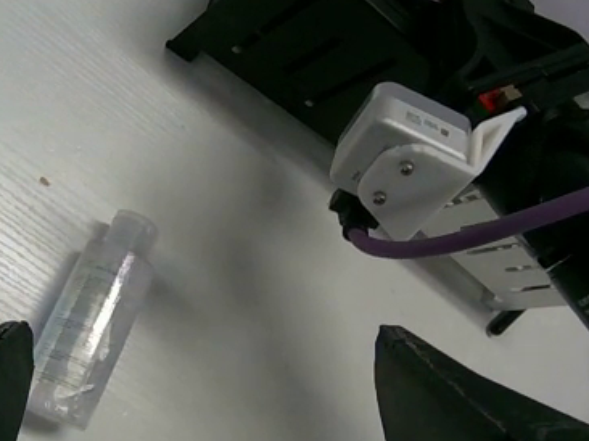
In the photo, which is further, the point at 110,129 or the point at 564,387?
the point at 564,387

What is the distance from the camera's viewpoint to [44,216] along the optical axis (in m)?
0.339

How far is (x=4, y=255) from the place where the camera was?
0.320 meters

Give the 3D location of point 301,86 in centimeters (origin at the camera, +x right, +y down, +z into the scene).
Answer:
(0.4, -8.5, 41.3)

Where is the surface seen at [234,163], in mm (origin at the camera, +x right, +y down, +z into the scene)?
(-41, -38, 429)

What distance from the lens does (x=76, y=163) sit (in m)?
0.357

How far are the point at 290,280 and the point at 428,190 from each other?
0.210 m

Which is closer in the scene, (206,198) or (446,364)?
(446,364)

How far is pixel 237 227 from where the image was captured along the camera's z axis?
1.383 ft

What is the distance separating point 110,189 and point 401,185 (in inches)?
7.53

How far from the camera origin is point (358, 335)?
0.475 metres

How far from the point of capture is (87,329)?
0.997 ft

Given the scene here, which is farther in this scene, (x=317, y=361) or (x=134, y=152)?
(x=317, y=361)

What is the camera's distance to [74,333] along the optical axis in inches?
11.84

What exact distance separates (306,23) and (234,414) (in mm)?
239

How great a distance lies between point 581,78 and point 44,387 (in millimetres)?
287

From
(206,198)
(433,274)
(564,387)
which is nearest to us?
(206,198)

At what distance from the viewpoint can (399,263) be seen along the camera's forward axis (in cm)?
51.8

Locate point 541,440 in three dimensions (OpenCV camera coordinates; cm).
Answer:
(3.1, 2.8, 8.2)

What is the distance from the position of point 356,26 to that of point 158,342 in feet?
0.695

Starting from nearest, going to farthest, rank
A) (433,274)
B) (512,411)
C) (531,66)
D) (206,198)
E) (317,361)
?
(512,411), (531,66), (206,198), (317,361), (433,274)

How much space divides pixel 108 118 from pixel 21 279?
0.365ft

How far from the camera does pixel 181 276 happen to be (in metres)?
0.388
